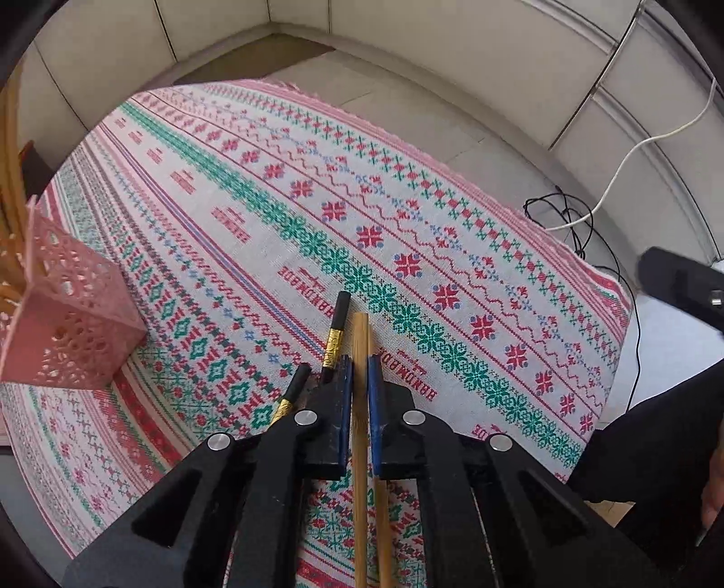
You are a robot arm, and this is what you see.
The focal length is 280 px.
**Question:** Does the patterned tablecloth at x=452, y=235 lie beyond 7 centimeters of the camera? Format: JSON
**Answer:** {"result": true}

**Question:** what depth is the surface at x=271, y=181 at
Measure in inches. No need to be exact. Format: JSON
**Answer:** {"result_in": 7}

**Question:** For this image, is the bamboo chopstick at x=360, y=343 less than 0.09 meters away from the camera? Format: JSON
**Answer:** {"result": false}

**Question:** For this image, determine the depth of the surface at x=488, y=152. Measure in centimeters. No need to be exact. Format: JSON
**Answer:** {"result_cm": 54}

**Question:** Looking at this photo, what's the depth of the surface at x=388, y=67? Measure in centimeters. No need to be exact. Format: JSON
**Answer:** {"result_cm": 62}

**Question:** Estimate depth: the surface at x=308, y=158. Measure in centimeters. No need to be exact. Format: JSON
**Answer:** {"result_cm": 18}

